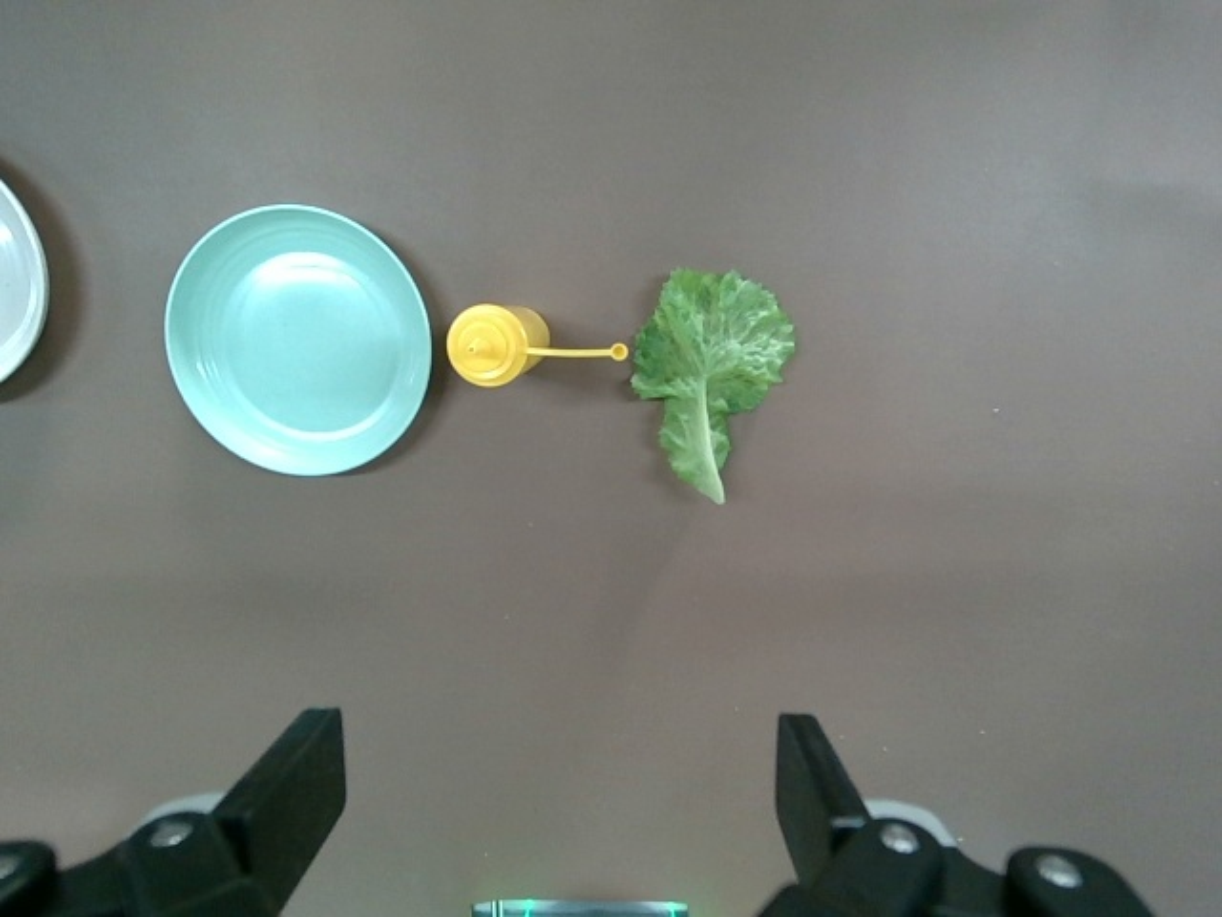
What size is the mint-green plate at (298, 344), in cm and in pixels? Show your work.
Real size ≈ 19.8 cm
Edges: (297, 207), (297, 474)
Size in pixels = 474 - 207 = 267 px
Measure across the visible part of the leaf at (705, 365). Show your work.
Real size ≈ 14.2 cm
Edges: (665, 450), (746, 279)
Size in pixels = sqrt((746 - 665)^2 + (450 - 279)^2) = 189 px
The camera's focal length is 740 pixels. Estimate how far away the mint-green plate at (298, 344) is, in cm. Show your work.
Depth = focal length * real size / size in pixels = 740 * 19.8 / 267 = 54.9 cm
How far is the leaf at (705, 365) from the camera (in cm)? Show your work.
Depth = focal length * real size / size in pixels = 740 * 14.2 / 189 = 55.6 cm
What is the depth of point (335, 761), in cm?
14.7
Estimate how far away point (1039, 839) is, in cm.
65.8
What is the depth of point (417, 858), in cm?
66.3
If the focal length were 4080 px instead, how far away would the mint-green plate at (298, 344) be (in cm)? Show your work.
Depth = focal length * real size / size in pixels = 4080 * 19.8 / 267 = 302.6 cm
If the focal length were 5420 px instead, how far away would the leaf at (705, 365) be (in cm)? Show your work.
Depth = focal length * real size / size in pixels = 5420 * 14.2 / 189 = 407.2 cm
